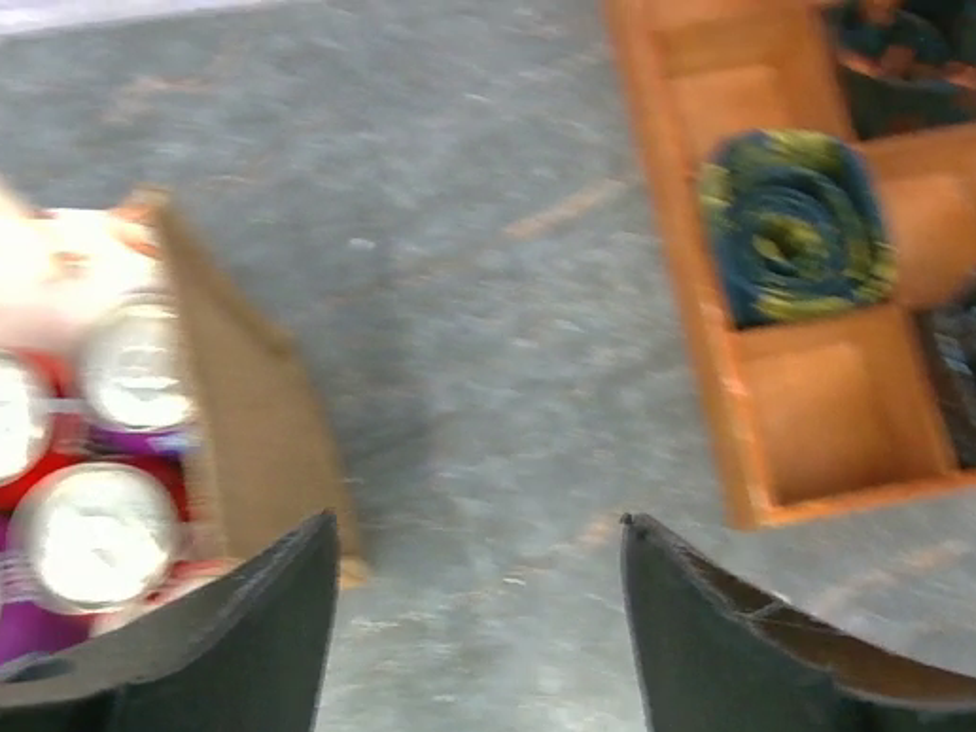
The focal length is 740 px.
- required lateral move for the bag seen at (795, 227): Right
- fingertip-to-orange compartment tray seen at (829, 426) distance: 0.293 meters
- the bag seen at (795, 227) along-axis offset from the fingertips: 0.232 meters
